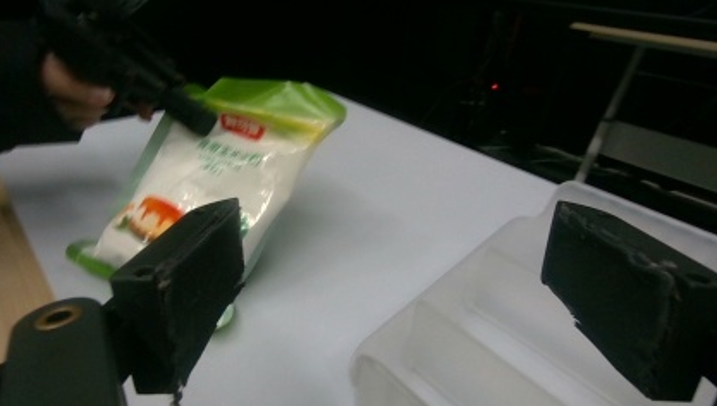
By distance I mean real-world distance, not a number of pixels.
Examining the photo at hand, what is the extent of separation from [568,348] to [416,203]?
214mm

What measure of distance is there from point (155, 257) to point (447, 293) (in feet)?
0.722

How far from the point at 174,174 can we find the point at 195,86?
8.5 centimetres

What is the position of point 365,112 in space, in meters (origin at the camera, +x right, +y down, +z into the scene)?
(0.012, -0.158, 0.655)

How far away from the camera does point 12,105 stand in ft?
0.925

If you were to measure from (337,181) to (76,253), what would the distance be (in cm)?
26.2

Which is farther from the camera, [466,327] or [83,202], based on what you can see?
[83,202]

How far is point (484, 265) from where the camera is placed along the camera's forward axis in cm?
27.0

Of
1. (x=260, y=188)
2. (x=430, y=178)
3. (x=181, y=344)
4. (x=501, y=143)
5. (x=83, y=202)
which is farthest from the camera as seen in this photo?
(x=501, y=143)

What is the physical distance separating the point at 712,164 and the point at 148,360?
1842 mm

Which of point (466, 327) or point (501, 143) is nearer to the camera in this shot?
point (466, 327)

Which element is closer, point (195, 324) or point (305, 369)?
point (195, 324)

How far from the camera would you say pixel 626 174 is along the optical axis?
5.975 ft

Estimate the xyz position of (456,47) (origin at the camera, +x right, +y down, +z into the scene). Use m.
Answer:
(0.451, -0.717, 1.718)

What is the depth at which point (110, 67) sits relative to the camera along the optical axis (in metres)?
0.260

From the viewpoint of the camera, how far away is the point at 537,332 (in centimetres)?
25.7

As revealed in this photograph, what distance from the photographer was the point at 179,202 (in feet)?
0.917

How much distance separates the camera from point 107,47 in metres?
0.264

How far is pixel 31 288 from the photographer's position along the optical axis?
11.53 inches

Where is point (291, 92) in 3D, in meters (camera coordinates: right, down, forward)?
(-0.056, -0.093, 0.311)

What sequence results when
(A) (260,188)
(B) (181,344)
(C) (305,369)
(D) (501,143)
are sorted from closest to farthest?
(B) (181,344) < (C) (305,369) < (A) (260,188) < (D) (501,143)

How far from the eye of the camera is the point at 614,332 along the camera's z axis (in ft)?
0.249

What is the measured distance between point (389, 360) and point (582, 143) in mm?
2156
